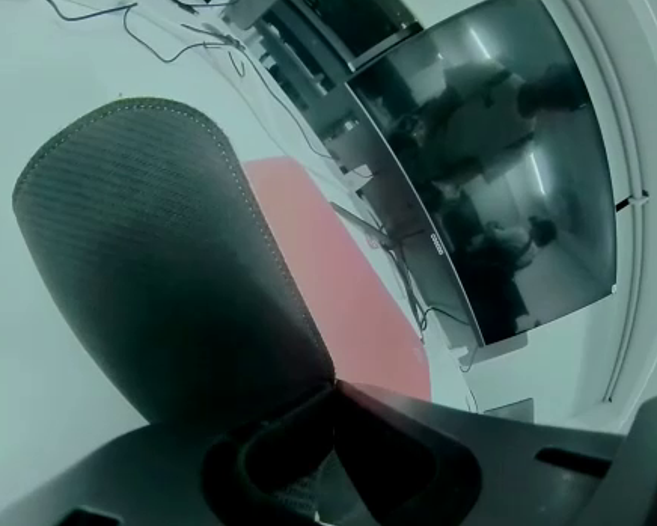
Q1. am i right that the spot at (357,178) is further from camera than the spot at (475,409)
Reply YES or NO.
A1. NO

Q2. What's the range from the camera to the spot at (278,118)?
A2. 349 mm

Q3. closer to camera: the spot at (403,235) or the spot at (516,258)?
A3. The spot at (516,258)

